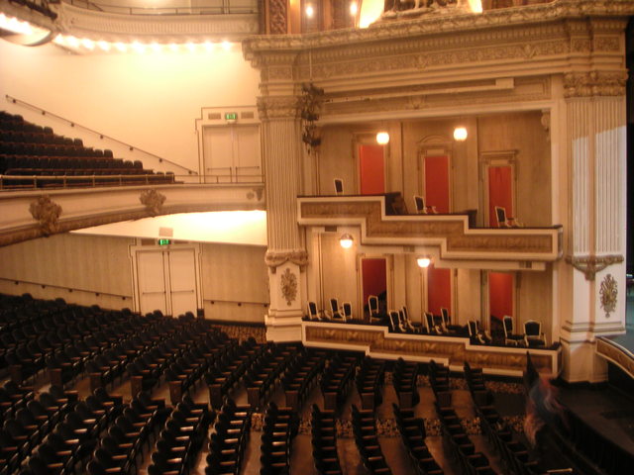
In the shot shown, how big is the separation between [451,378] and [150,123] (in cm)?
945

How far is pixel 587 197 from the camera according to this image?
35.8 ft

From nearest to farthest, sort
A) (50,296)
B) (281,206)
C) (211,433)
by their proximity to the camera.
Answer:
(211,433) → (281,206) → (50,296)

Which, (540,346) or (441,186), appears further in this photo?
(441,186)

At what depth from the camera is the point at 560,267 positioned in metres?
11.2

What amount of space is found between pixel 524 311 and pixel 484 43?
5.38 meters

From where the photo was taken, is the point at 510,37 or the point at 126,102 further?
the point at 126,102

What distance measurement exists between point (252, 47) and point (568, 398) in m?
8.98

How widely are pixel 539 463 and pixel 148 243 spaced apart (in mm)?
11421

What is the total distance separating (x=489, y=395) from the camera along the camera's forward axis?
10.0m

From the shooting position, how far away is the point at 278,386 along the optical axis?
1129 centimetres

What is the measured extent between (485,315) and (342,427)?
486 centimetres

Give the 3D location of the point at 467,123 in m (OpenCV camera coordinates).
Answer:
(3.18, -2.42, 12.92)

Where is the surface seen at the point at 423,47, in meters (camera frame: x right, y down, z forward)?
(2.06, -3.67, 11.79)

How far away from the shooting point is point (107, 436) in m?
7.61

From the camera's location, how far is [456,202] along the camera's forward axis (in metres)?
13.2

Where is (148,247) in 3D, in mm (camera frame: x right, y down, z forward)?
(-4504, 277, 16266)

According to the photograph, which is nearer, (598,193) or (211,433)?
(211,433)

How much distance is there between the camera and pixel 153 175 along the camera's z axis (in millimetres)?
12922

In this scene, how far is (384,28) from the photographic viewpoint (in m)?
11.6

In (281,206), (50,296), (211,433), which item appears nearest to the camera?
(211,433)

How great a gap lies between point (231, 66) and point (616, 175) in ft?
29.3

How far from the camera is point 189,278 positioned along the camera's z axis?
1616cm
